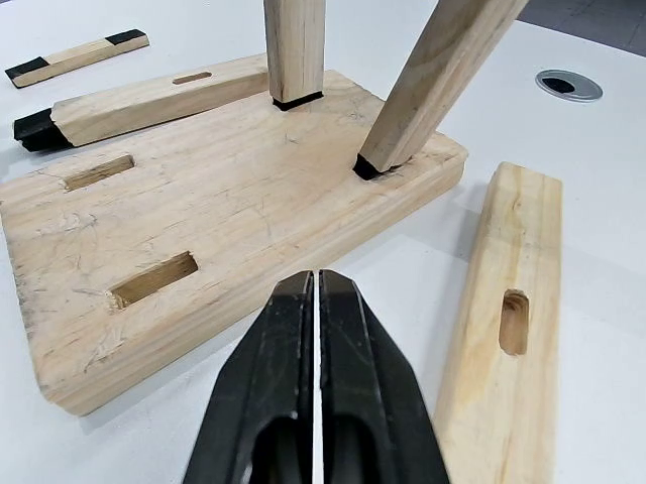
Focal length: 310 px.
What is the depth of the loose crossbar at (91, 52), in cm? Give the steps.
Real size ≈ 13.1 cm
Opposite edges: (12, 79), (145, 34)
Size in pixels = √((145 - 12)² + (79 - 34)²) = 140 px
Depth = focal length × real size / size in pixels = 310 × 13.1 / 140 = 29.0 cm
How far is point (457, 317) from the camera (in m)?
0.15
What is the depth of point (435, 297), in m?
0.16
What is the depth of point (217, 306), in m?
0.13
